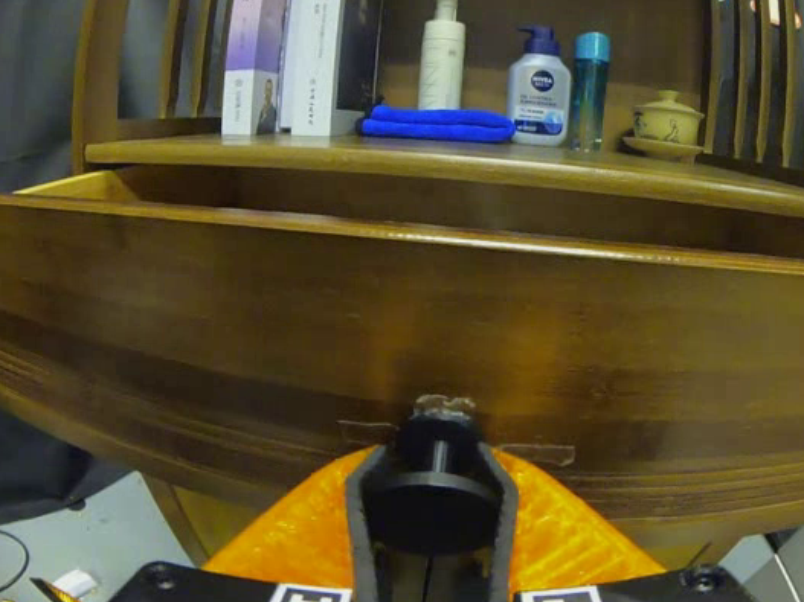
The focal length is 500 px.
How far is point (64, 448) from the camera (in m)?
0.70
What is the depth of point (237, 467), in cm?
15.8
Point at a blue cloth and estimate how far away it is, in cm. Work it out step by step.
Position in the image: (395, 121)
Endpoints: (365, 119), (513, 128)
Span in the image = sqrt((513 - 365)^2 + (128 - 119)^2) = 148 px
Actual span: about 13.1 cm
Distance from the camera = focal length * actual span / span in the image = 500 * 13.1 / 148 = 44.3 cm
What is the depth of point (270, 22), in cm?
37.1
